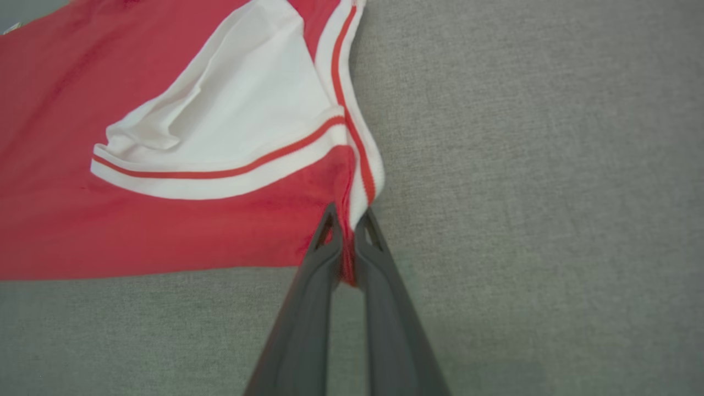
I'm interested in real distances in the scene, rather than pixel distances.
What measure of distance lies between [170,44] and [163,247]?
139 millimetres

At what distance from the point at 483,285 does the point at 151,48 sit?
0.26 meters

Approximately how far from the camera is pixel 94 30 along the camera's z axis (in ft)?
0.64

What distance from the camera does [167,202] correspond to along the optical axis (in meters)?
0.15

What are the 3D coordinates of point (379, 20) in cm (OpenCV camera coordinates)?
(1.8, -10.8, 16.2)

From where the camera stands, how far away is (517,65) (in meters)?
0.14

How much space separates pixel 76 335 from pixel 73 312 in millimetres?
15

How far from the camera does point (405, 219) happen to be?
0.447 feet

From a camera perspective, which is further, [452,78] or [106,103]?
[106,103]

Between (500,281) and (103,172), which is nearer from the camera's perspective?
(500,281)

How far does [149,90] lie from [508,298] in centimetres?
24.7

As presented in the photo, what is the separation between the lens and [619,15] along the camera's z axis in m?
0.14

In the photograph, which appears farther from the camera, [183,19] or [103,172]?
[183,19]

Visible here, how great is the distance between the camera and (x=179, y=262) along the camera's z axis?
152mm

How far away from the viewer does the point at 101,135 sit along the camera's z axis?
17.4 centimetres

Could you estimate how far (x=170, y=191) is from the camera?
156 mm

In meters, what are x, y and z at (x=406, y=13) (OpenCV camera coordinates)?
(0.034, -0.111, 0.160)
